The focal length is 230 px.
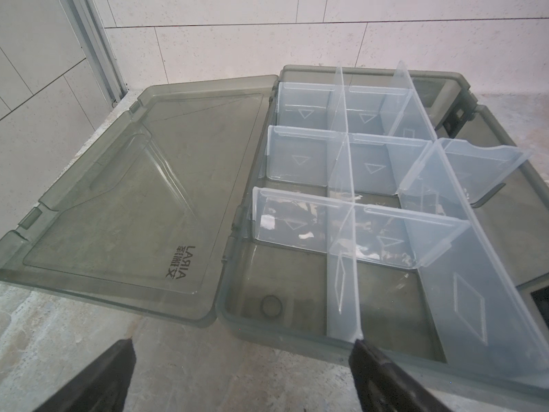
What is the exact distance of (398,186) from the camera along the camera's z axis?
0.744ft

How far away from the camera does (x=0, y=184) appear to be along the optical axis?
214mm

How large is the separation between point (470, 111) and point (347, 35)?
18.9 cm

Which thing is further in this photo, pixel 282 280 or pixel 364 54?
pixel 364 54

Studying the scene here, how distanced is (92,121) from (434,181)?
449 millimetres

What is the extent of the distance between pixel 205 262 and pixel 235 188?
0.08 m

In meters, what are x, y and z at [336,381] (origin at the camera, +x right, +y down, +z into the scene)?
(0.036, 0.097, 0.138)

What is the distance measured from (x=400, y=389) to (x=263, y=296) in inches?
4.22

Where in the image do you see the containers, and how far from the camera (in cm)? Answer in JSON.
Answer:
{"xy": [339, 149], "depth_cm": 19.5}

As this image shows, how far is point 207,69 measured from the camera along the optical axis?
375mm

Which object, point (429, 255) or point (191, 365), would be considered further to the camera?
point (429, 255)

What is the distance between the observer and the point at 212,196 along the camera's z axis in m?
0.22

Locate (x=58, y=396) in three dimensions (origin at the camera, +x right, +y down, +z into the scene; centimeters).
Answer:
(-6.0, 4.9, 5.3)

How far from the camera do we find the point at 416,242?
0.566ft

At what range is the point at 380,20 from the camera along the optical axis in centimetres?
34.8

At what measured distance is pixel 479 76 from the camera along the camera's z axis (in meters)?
0.40

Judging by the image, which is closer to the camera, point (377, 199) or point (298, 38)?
point (377, 199)

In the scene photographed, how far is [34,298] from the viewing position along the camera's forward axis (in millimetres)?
149
